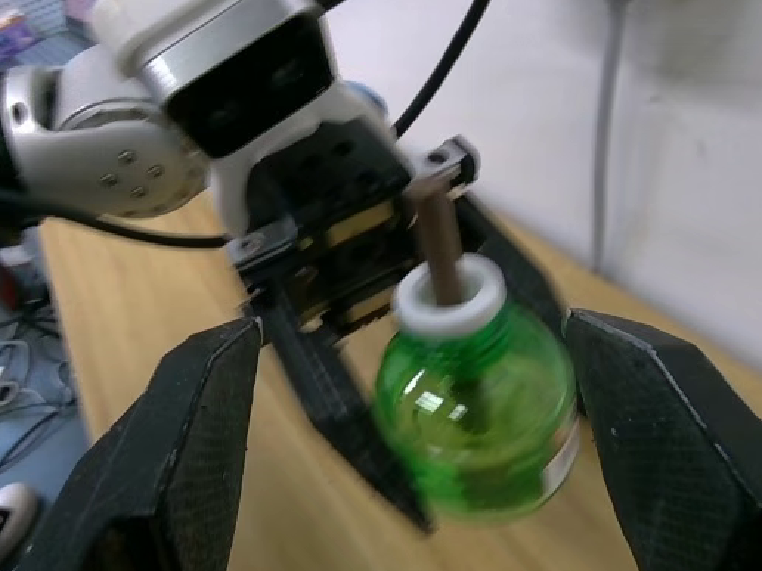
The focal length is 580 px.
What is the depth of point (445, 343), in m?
0.105
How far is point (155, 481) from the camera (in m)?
0.060
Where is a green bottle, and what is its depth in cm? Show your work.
Pixel: (476, 388)
Endpoints: (402, 284), (546, 500)
Span in the image = √((546 − 402)² + (500 − 284)²) = 260 px
True span ≈ 5.2 cm
Distance from the camera = focal length × true span ÷ span in the image = 580 × 5.2 ÷ 260 = 11.6 cm
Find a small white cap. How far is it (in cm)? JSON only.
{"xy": [423, 319], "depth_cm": 10.6}
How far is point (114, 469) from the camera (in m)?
0.062
